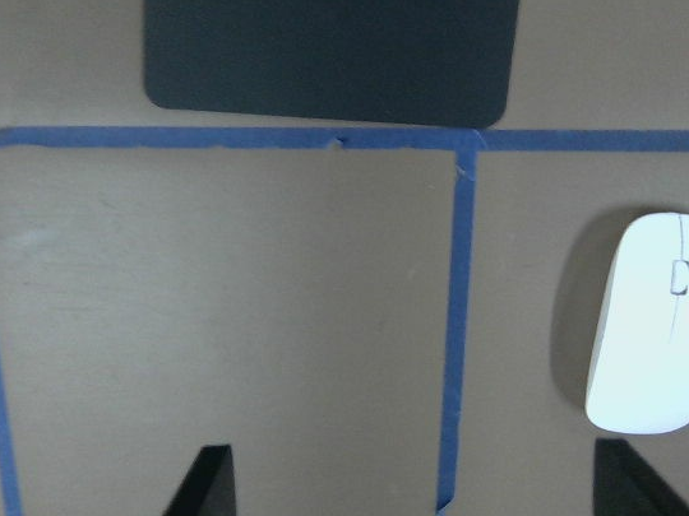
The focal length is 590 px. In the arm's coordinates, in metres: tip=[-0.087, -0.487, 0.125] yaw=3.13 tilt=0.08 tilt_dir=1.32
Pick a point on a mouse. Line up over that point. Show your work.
Mouse: pixel (667, 305)
Where the gripper would land: (395, 308)
Gap right in the picture ≈ 0.125 m
Gap up in the picture ≈ 0.004 m
Picture right, in the arm's axes = (cos(yaw), sin(yaw)) = (cos(3.13), sin(3.13)) = (-1.000, 0.012)
Picture up, in the arm's axes = (-sin(yaw), cos(yaw)) = (-0.012, -1.000)
Move = gap right × picture right + gap up × picture up = 0.125 × (-1.000, 0.012) + 0.004 × (-0.012, -1.000) = (-0.125, -0.003) m
New position = tip + move = (-0.087, -0.487) + (-0.125, -0.003) = (-0.212, -0.490) m
Distance to move = √((-0.125)² + (-0.003)²) = 0.125 m
Lined up already (within 0.02 m)? 0.125 ≥ 0.02, so no
